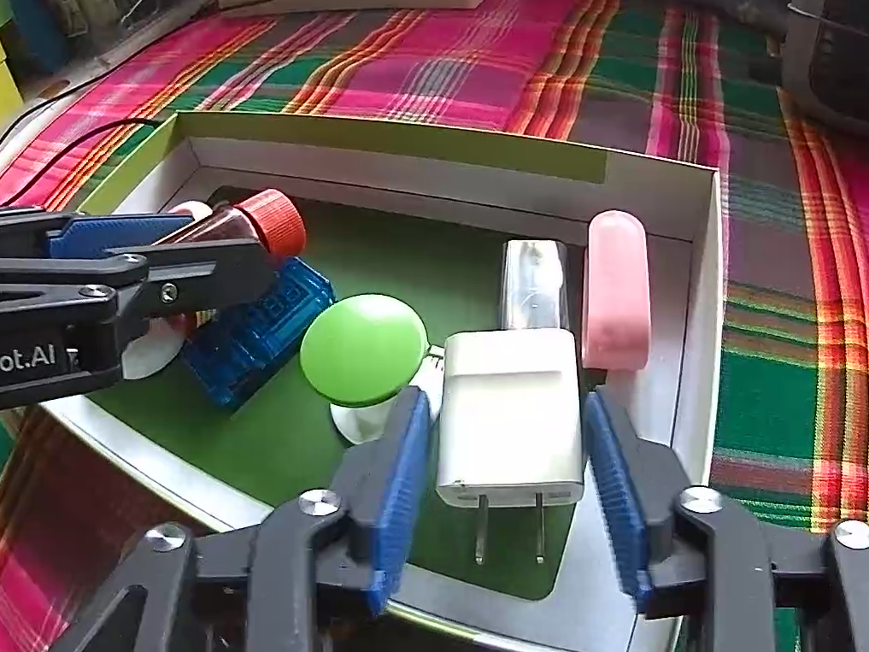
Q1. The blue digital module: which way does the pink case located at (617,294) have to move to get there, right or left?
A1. Left

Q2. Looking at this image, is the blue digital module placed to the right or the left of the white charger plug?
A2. Left

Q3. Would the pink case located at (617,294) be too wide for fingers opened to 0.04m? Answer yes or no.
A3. No

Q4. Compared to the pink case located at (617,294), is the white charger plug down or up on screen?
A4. Down

